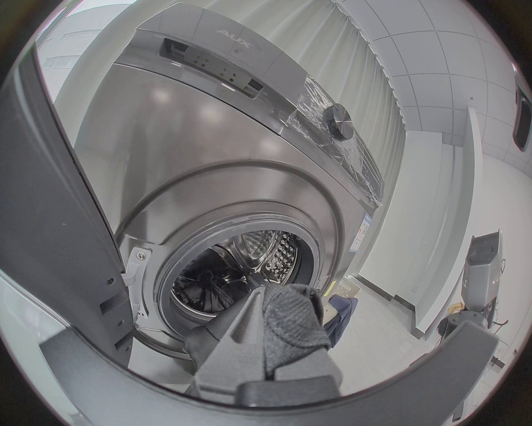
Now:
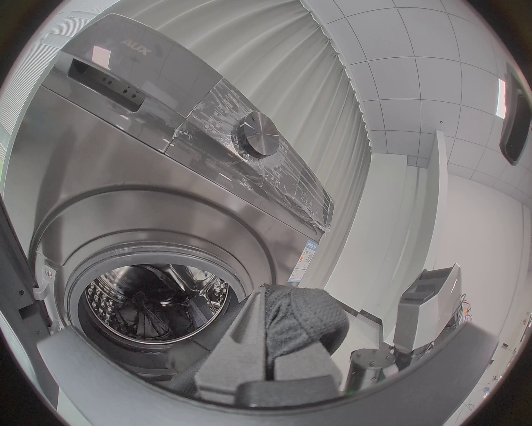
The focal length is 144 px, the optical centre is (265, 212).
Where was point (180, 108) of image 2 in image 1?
[289, 99]
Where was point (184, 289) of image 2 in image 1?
[241, 266]
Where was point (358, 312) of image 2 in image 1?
[392, 297]
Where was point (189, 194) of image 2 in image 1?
[295, 170]
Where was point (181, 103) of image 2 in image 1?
[290, 94]
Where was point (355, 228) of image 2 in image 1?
[392, 210]
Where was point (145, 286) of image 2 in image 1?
[210, 265]
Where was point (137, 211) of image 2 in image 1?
[252, 185]
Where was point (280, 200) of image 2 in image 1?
[351, 176]
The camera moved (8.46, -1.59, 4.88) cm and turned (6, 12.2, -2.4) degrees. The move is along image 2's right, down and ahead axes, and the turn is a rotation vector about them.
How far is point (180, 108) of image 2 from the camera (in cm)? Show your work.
Same point in image 1: (289, 99)
Lens distortion: too large to triangulate
Estimated depth ~ 10.8 cm
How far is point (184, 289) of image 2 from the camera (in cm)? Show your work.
Same point in image 1: (241, 266)
Lens distortion: too large to triangulate
Estimated depth ~ 46.1 cm
